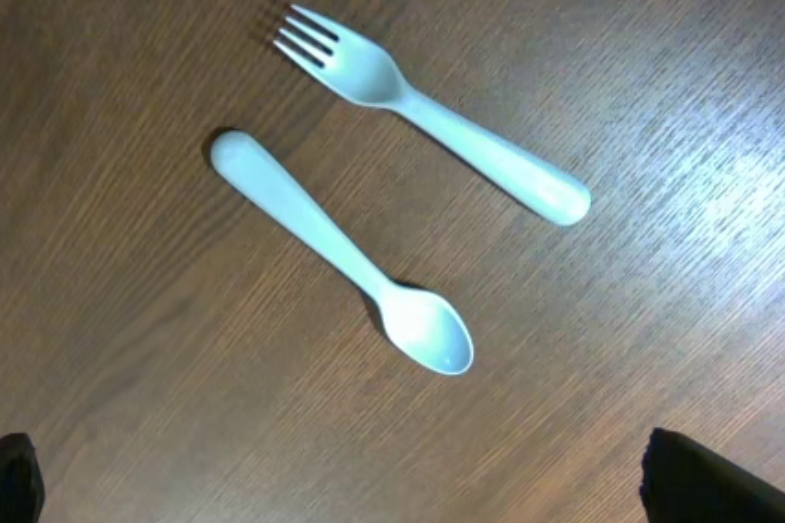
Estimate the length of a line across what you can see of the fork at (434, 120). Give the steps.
Physical size ≈ 15.9 cm
Opposite edges: (285, 21), (580, 217)
Size in the image = sqrt((580 - 285)^2 + (217 - 21)^2) = 354 px
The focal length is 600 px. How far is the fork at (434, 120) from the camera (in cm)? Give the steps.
Distance from the camera = focal length * physical size / size in the image = 600 * 15.9 / 354 = 26.9 cm
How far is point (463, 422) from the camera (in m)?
0.32
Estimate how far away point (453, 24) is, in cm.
25.2
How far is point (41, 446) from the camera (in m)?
0.32
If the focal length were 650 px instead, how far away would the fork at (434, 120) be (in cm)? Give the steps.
Distance from the camera = focal length * physical size / size in the image = 650 * 15.9 / 354 = 29.2 cm
